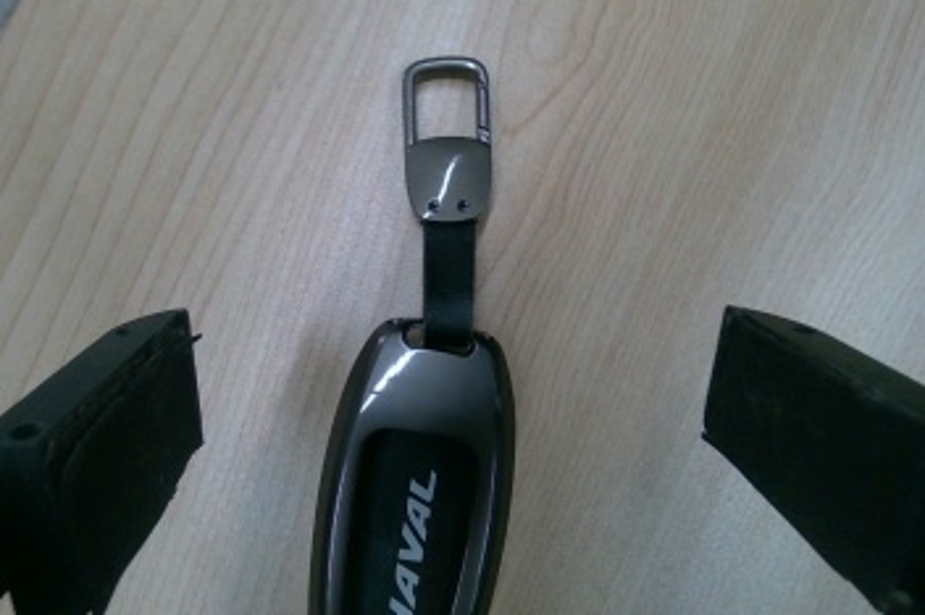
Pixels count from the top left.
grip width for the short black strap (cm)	1.1
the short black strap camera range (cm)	13.2
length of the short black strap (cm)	2.9
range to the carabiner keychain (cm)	12.2
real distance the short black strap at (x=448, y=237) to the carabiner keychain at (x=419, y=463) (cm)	5.1
